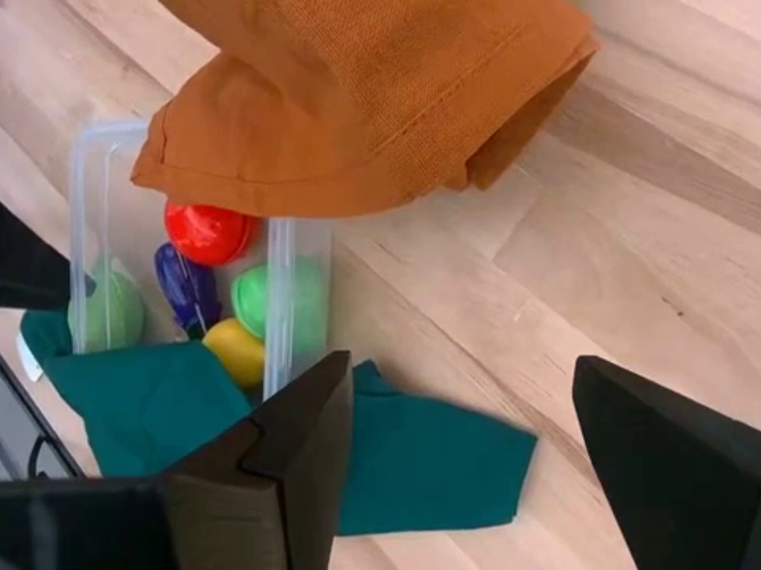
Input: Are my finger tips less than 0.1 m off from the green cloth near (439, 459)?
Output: No.
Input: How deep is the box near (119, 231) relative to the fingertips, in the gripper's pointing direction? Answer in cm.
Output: 23.9 cm.
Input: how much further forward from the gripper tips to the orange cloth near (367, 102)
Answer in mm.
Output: 13 mm.
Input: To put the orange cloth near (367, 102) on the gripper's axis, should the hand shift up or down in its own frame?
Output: Up.
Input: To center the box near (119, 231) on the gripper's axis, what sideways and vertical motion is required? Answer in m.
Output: Left 0.209 m and down 0.027 m.
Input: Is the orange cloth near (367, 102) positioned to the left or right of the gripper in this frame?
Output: Left.
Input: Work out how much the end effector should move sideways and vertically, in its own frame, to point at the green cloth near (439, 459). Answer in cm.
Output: Right 0.3 cm and down 13.0 cm.
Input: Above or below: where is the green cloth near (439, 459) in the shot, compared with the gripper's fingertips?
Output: Below.
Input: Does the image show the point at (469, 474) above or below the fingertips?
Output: Below.
